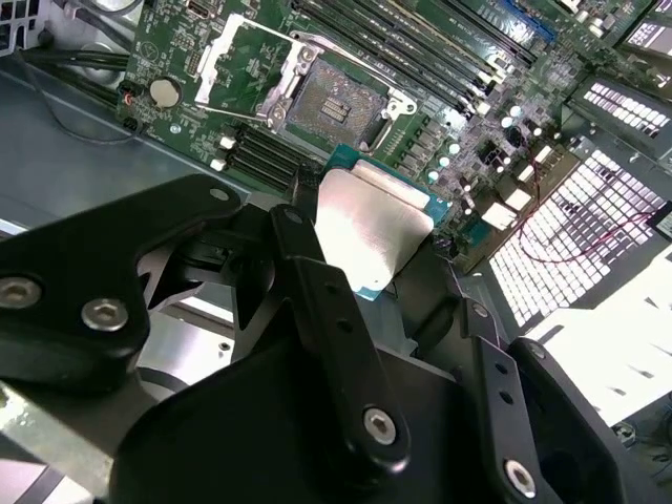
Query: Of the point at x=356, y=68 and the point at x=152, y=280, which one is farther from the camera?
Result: point at x=356, y=68
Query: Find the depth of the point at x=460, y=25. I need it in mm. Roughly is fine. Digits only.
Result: 271
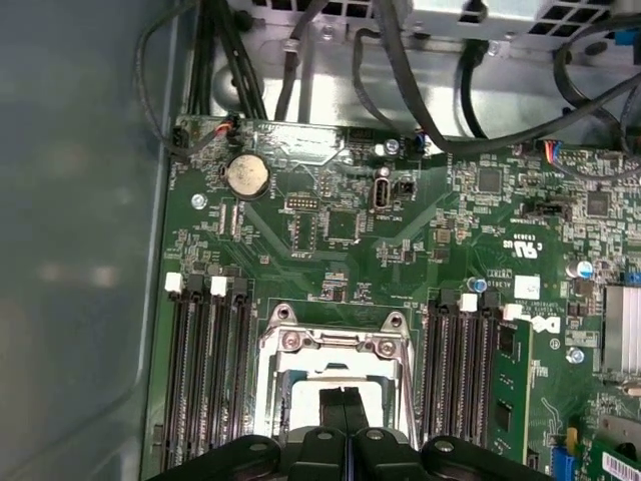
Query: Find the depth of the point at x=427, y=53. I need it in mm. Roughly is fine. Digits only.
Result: 220
